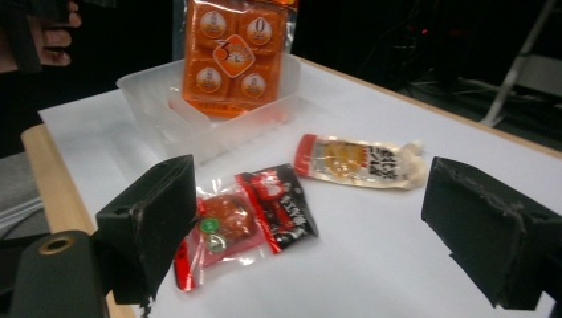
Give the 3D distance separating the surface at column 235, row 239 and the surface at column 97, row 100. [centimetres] About 43.7 cm, straight-line.
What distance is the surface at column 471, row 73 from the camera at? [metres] The surface at column 471, row 73 sits about 1.832 m away.
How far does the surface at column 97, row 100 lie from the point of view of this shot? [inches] Roughly 21.1 in from the viewpoint.
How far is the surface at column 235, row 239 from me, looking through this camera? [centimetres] The depth is 28.0 cm.
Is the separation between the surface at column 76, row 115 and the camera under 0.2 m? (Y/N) N
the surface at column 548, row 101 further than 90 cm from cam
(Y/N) Y
